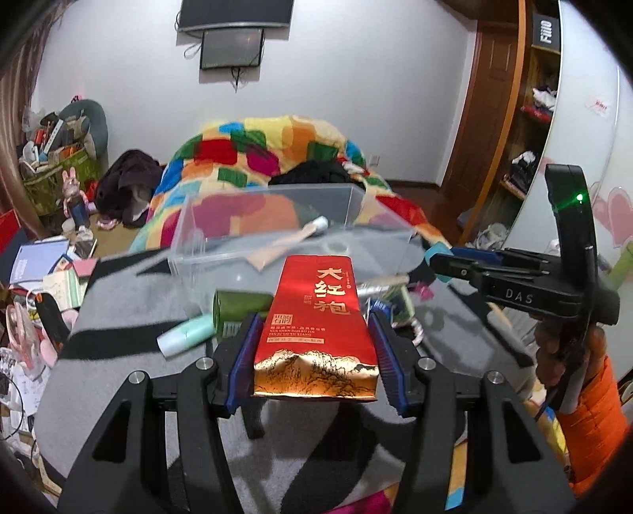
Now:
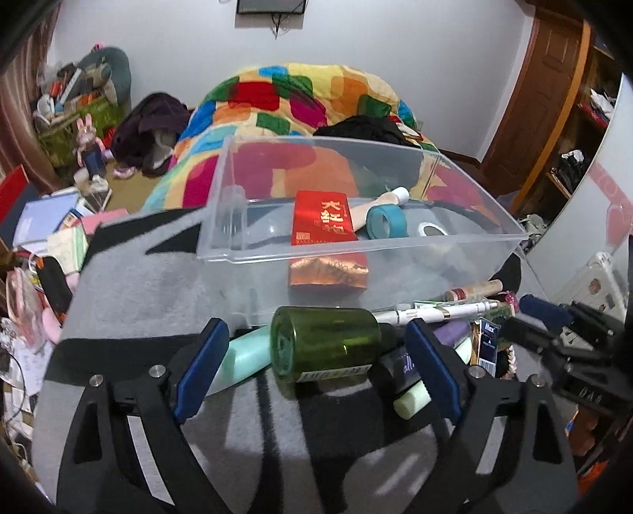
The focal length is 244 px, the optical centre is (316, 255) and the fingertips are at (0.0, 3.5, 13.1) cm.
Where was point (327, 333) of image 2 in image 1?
[238, 298]
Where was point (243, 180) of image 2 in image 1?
[205, 226]
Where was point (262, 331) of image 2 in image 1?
[209, 313]
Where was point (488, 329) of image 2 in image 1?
[377, 306]
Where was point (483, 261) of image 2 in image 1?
[385, 258]
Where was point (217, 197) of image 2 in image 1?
[180, 235]
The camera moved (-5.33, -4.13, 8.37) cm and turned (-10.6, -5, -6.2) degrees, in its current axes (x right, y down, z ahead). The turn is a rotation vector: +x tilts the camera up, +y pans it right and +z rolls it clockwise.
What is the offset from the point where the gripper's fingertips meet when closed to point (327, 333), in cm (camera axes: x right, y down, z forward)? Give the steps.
Same point in image 1: (238, 298)
Lens distortion: small
Corrected for the turn = (238, 298) rotated by (10.6, 5, 6.2) degrees = (260, 245)
Parallax in y = 245 - 333 = -88 px
Pixels from centre = 245 - 255 = -10 px
Depth = (focal length * move down - pixels from centre * move ahead) / parallax = (244 * (-4.13) - (-10) * 8.37) / (-88) = (-1007.72 - (-83.7)) / (-88) = -924.02 / (-88) = 10.5 cm
Right of the camera = (x - centre x) * depth / focal length = (327 - 316) * 10.5 / 244 = 0.5 cm
Down from the camera = (y - centre y) * depth / focal length = (333 - 255) * 10.5 / 244 = 3.4 cm
Offset = (right, down, depth) - fingertips = (0.5, 3.4, 10.5) - (0.0, 3.5, 13.1) = (0.5, -0.1, -2.6) cm
Would closing now pinch that exact spot? yes
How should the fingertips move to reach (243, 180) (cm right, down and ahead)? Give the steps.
Same point in image 1: (205, 226)
Lens distortion: too large to triangulate
Depth by eye: about 23.6 cm
Right of the camera: about -7.6 cm
Down from the camera: about -7.7 cm
Offset = (right, down, depth) - fingertips = (-7.6, -7.7, 23.6) - (0.0, 3.5, 13.1) = (-7.6, -11.2, 10.5) cm
Would closing now pinch that exact spot? no
